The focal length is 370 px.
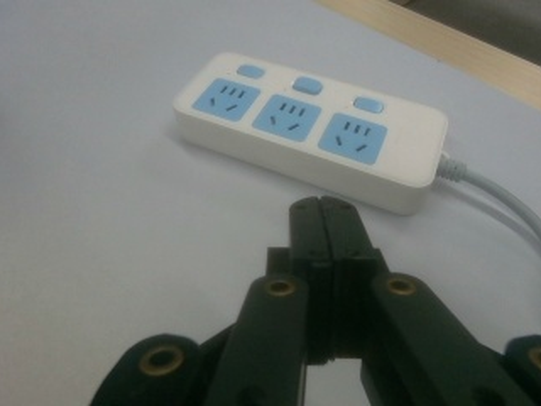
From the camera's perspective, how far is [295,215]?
10.9cm

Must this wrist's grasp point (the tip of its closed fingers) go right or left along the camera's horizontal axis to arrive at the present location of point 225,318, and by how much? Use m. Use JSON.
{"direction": "left", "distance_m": 0.036}

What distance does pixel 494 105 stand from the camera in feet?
0.902

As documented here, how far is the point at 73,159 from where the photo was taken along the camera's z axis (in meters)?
0.247

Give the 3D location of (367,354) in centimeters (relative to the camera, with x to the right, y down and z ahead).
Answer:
(2.1, 3.2, 7.6)

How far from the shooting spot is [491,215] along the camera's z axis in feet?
0.713

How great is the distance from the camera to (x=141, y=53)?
31.7cm

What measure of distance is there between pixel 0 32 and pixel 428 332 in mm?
418

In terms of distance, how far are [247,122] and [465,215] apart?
0.144 m

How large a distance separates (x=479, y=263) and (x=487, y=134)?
109 millimetres

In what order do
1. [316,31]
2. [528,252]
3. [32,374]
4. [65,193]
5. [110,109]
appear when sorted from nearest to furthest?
[32,374] → [528,252] → [65,193] → [110,109] → [316,31]

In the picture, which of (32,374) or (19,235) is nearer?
(32,374)

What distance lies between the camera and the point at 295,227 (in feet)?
0.320

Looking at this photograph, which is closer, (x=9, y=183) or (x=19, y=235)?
(x=19, y=235)

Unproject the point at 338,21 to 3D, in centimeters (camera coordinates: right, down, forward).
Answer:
(6.6, -17.4, 34.8)

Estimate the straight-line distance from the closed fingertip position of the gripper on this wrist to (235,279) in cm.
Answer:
9.7

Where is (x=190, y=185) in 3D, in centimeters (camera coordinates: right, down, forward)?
(-5.0, -1.1, 23.4)

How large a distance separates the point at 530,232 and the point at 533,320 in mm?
55

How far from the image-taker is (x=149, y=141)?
0.256 m

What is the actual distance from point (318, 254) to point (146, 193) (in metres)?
0.171

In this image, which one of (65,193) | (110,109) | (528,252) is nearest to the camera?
(528,252)

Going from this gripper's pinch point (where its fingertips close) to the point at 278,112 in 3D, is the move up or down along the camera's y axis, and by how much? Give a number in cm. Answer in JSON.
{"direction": "up", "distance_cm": 6.3}

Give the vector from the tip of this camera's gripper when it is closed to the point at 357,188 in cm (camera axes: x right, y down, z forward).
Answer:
(3.7, -1.5, 10.3)

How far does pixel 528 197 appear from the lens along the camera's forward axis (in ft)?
0.738

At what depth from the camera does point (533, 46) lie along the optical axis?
1472 millimetres

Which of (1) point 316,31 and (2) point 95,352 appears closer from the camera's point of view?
(2) point 95,352

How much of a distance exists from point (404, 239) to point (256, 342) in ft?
0.559
